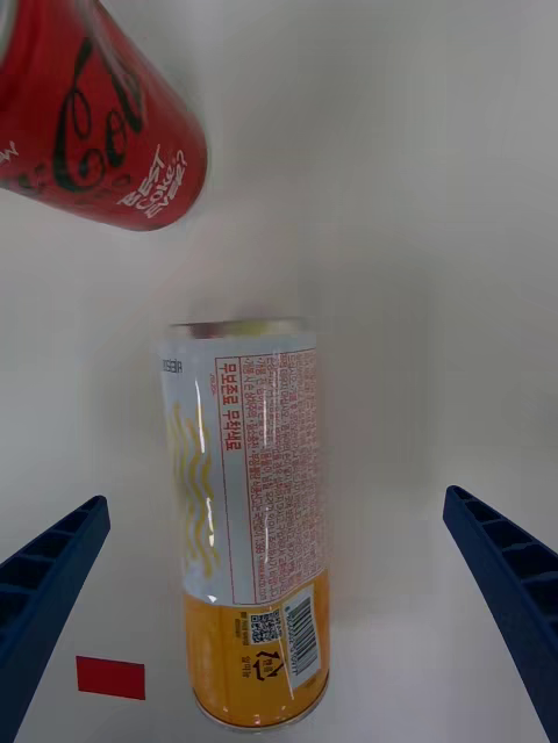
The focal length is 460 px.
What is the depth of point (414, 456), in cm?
17.7
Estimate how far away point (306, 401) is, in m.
0.143
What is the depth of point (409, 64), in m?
0.159
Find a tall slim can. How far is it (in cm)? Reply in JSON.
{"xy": [250, 521], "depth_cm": 13.7}
